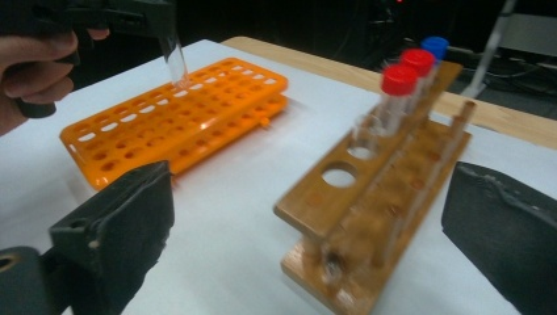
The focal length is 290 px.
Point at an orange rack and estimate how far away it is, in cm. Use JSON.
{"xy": [172, 125], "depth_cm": 30.1}
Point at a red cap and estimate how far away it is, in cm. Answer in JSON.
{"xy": [400, 75], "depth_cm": 17.2}
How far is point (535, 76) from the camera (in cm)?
155.3
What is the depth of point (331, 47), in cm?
156.6
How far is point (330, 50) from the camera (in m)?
1.58
